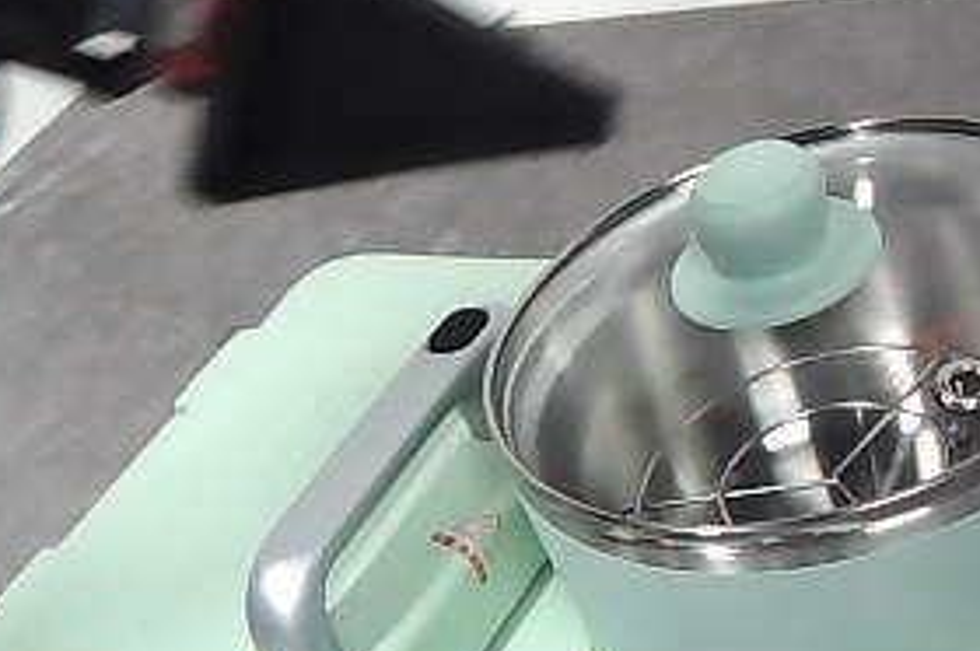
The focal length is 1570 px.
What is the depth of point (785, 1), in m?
0.807
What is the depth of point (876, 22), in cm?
75.7
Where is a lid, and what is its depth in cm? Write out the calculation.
Position in the image: (852, 327)
Opposite edges: (753, 146), (886, 534)
Apparent span = sqrt((886 - 753)^2 + (534 - 146)^2) = 410 px
True span ≈ 9.8 cm
Depth = focal length * true span / apparent span = 1570 * 9.8 / 410 = 37.5 cm
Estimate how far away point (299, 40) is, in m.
0.330
